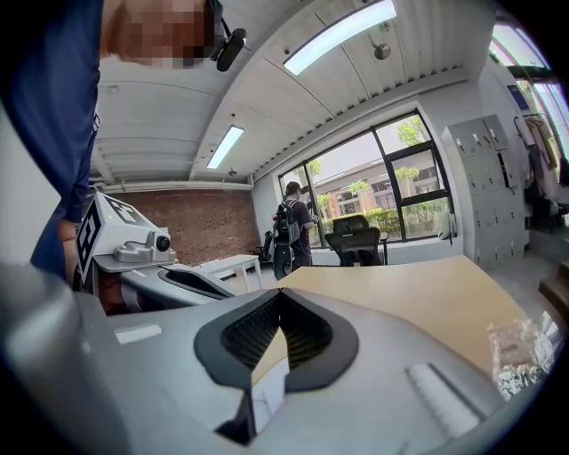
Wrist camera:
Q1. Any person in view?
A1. Yes

